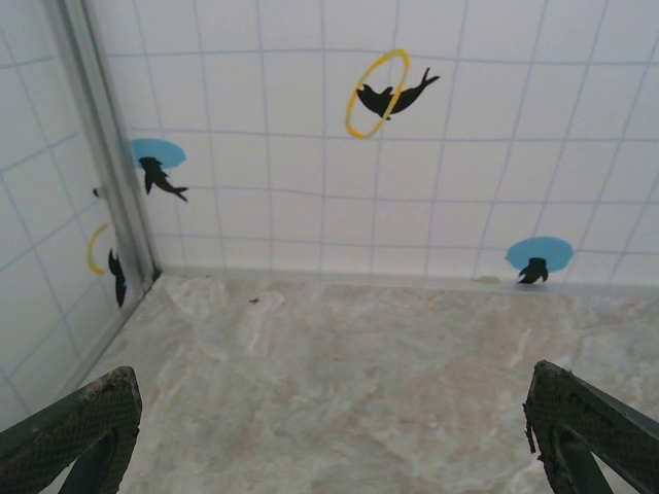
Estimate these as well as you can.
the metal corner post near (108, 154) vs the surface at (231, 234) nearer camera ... metal corner post near (108, 154)
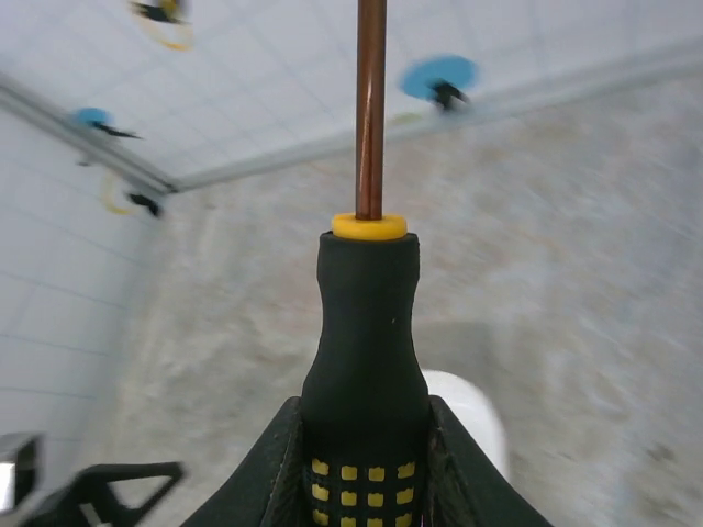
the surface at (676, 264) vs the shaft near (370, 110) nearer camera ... shaft near (370, 110)
